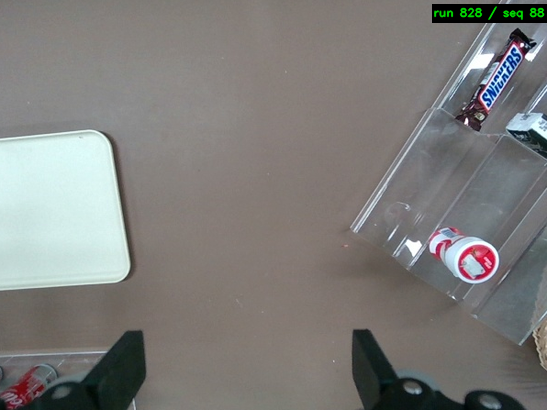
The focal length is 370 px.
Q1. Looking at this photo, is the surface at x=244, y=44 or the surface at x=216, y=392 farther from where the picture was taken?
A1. the surface at x=216, y=392

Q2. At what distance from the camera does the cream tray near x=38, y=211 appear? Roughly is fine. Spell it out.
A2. sixty-two centimetres

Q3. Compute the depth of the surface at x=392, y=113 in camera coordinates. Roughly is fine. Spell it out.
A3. fifty-seven centimetres

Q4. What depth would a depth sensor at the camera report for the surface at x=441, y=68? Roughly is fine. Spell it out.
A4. fifty-five centimetres

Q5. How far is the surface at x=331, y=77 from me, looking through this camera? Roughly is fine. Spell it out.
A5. fifty-six centimetres

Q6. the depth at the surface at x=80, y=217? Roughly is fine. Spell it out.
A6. sixty-two centimetres

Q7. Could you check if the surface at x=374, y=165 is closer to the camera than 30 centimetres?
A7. no

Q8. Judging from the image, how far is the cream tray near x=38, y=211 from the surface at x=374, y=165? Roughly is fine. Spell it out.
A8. fifty-seven centimetres

